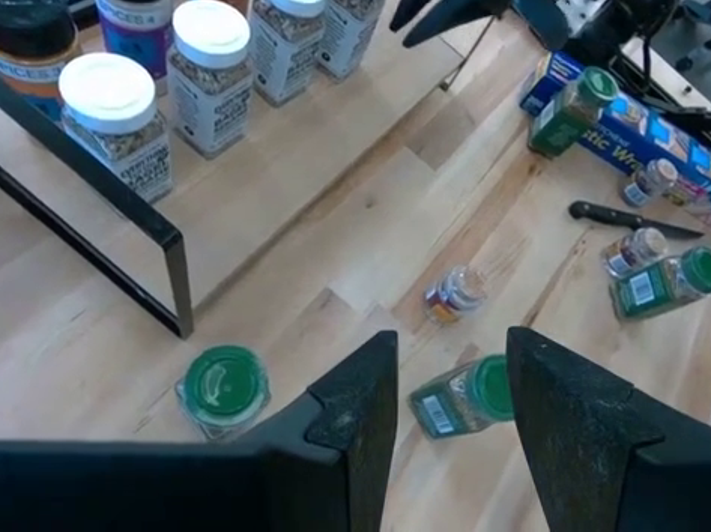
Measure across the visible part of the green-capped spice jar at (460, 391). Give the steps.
Actual span ≈ 4.5 cm
Edges: (453, 369), (474, 432)
Span in pixels = √((474 - 453)² + (432 - 369)²) = 66 px
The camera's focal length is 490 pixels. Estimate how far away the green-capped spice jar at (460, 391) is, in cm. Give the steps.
Depth = focal length · actual span / span in pixels = 490 · 4.5 / 66 = 33.4 cm
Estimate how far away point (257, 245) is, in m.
0.368
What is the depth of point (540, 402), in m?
0.085
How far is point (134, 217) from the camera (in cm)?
20.9
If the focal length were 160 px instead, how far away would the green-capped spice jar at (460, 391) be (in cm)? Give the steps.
Depth = focal length · actual span / span in pixels = 160 · 4.5 / 66 = 10.9 cm
